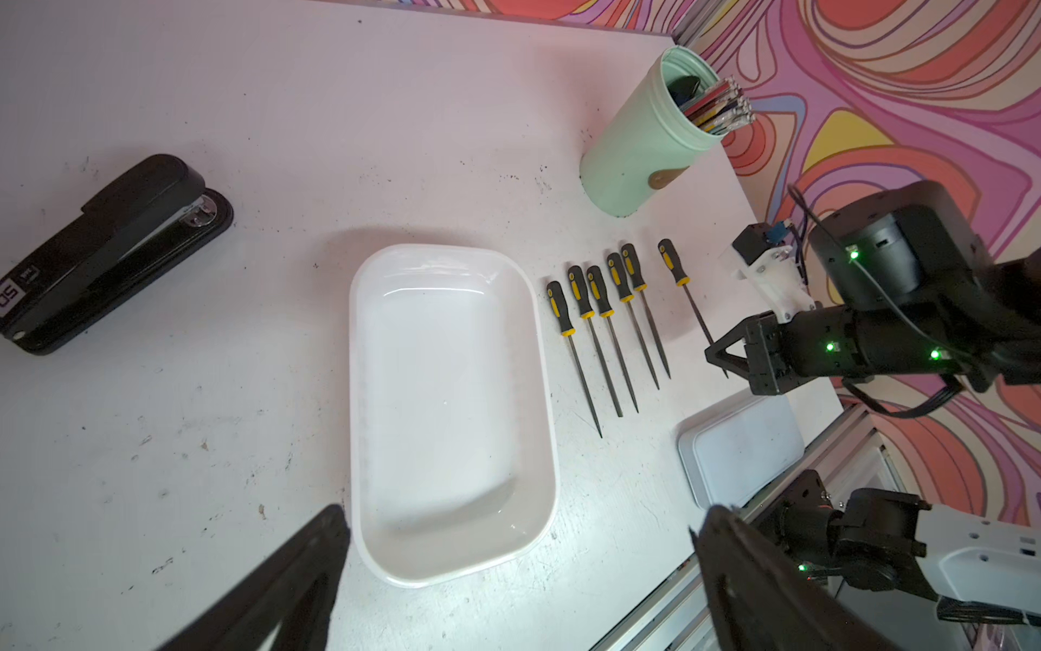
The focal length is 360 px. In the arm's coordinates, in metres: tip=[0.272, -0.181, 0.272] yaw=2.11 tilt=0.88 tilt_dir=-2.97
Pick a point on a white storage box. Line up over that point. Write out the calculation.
White storage box: pixel (451, 406)
Where the gripper would land: (406, 475)
Error right in the picture ≈ 0.037 m
Error up in the picture ≈ 0.058 m
Picture right, in the arm's axes = (cos(yaw), sin(yaw)) = (cos(2.11), sin(2.11)) = (-0.513, 0.858)
Picture up, in the arm's axes = (-sin(yaw), cos(yaw)) = (-0.858, -0.513)
Move = error right · picture right + error up · picture up = 0.037 · (-0.513, 0.858) + 0.058 · (-0.858, -0.513) = (-0.069, 0.002) m
Goal = tip + move = (0.272, -0.181) + (-0.069, 0.002) = (0.203, -0.179) m
Distance to move = √((-0.069)² + 0.002²) = 0.069 m
Lined up before moving (within 0.02 m)? 0.069 ≥ 0.02, so no
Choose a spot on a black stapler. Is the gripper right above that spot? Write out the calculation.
Black stapler: pixel (112, 248)
Where the gripper would land: (406, 475)
Error right in the picture ≈ -0.215 m
Error up in the picture ≈ 0.144 m
Picture right, in the arm's axes = (cos(yaw), sin(yaw)) = (cos(2.11), sin(2.11)) = (-0.513, 0.858)
Picture up, in the arm's axes = (-sin(yaw), cos(yaw)) = (-0.858, -0.513)
Move = error right · picture right + error up · picture up = -0.215 · (-0.513, 0.858) + 0.144 · (-0.858, -0.513) = (-0.013, -0.258) m
Goal = tip + move = (0.272, -0.181) + (-0.013, -0.258) = (0.259, -0.439) m
Distance to move = √((-0.013)² + (-0.258)²) = 0.258 m
Lined up (within 0.02 m)? 0.258 ≥ 0.02, so no
